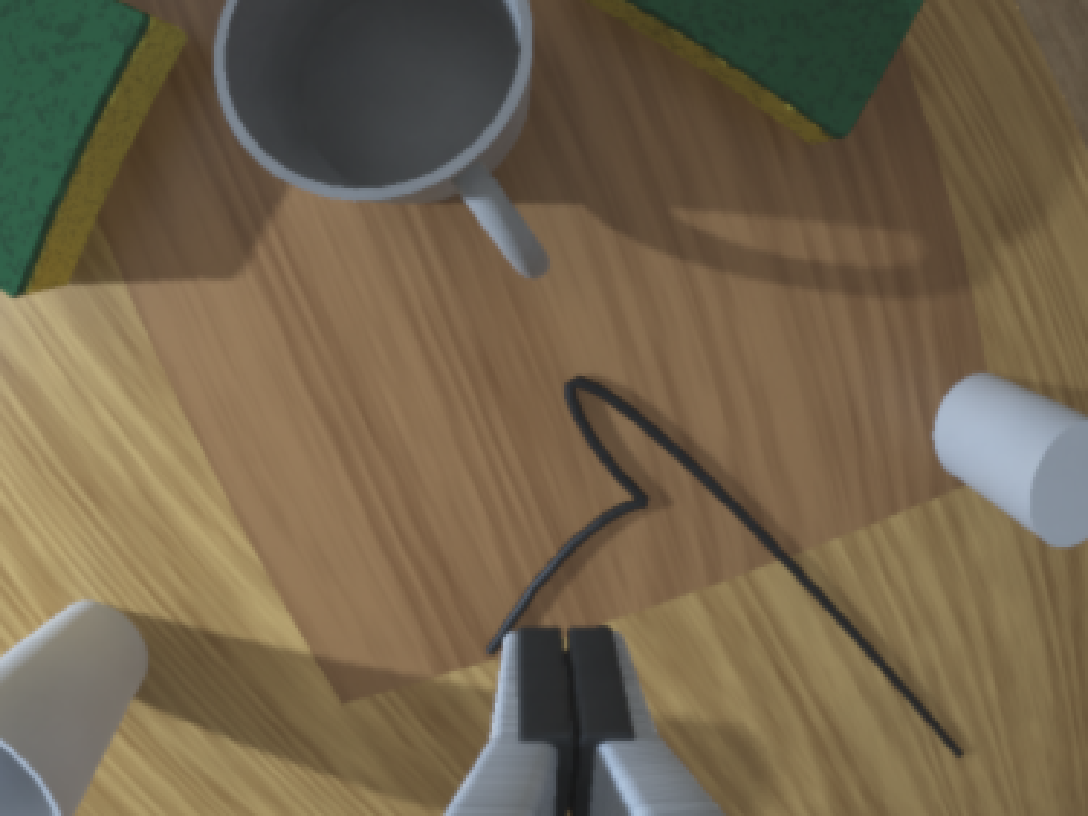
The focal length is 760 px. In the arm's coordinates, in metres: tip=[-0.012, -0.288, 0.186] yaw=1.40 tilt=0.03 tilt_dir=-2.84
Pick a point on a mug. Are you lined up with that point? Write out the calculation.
Mug: at (383, 68)
Where the gripper would land: (543, 449)
Offset right in the picture: about -0.055 m
Offset up in the picture: about 0.141 m
Picture right, in the arm's axes = (cos(yaw), sin(yaw)) = (cos(1.40), sin(1.40)) = (0.170, 0.985)
Picture up, in the arm's axes = (-sin(yaw), cos(yaw)) = (-0.985, 0.170)
Move = offset right * picture right + offset up * picture up = -0.055 * (0.170, 0.985) + 0.141 * (-0.985, 0.170) = (-0.148, -0.030) m
New position = tip + move = (-0.012, -0.288) + (-0.148, -0.030) = (-0.160, -0.318) m
Distance to move = sqrt((-0.148)^2 + (-0.030)^2) = 0.151 m
Lined up (within 0.02 m)? 0.151 >= 0.02, so no
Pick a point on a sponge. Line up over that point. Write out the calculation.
Sponge: at (762, 13)
Where the gripper would land: (543, 449)
Offset right in the picture: about 0.069 m
Offset up in the picture: about 0.157 m
Picture right, in the arm's axes = (cos(yaw), sin(yaw)) = (cos(1.40), sin(1.40)) = (0.170, 0.985)
Picture up, in the arm's axes = (-sin(yaw), cos(yaw)) = (-0.985, 0.170)
Move = offset right * picture right + offset up * picture up = 0.069 * (0.170, 0.985) + 0.157 * (-0.985, 0.170) = (-0.143, 0.095) m
New position = tip + move = (-0.012, -0.288) + (-0.143, 0.095) = (-0.155, -0.193) m
Distance to move = sqrt((-0.143)^2 + 0.095^2) = 0.172 m
Lined up before the move (within 0.02 m)? 0.172 >= 0.02, so no
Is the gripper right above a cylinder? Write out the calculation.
Cylinder: at (1031, 458)
Where the gripper would land: (543, 449)
Offset right in the picture: about 0.163 m
Offset up in the picture: about 0.021 m
Picture right, in the arm's axes = (cos(yaw), sin(yaw)) = (cos(1.40), sin(1.40)) = (0.170, 0.985)
Picture up, in the arm's axes = (-sin(yaw), cos(yaw)) = (-0.985, 0.170)
Move = offset right * picture right + offset up * picture up = 0.163 * (0.170, 0.985) + 0.021 * (-0.985, 0.170) = (0.007, 0.164) m
New position = tip + move = (-0.012, -0.288) + (0.007, 0.164) = (-0.005, -0.124) m
Distance to move = sqrt(0.007^2 + 0.164^2) = 0.164 m
Lined up (within 0.02 m)? 0.164 >= 0.02, so no
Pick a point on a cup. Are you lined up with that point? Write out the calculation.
Cup: at (39, 721)
Where the gripper would land: (543, 449)
Offset right in the picture: about -0.181 m
Offset up in the picture: about -0.073 m
Picture right, in the arm's axes = (cos(yaw), sin(yaw)) = (cos(1.40), sin(1.40)) = (0.170, 0.985)
Picture up, in the arm's axes = (-sin(yaw), cos(yaw)) = (-0.985, 0.170)
Move = offset right * picture right + offset up * picture up = -0.181 * (0.170, 0.985) + (-0.073) * (-0.985, 0.170) = (0.041, -0.191) m
New position = tip + move = (-0.012, -0.288) + (0.041, -0.191) = (0.029, -0.479) m
Distance to move = sqrt(0.041^2 + (-0.191)^2) = 0.195 m
Lined up (within 0.02 m)? 0.195 >= 0.02, so no
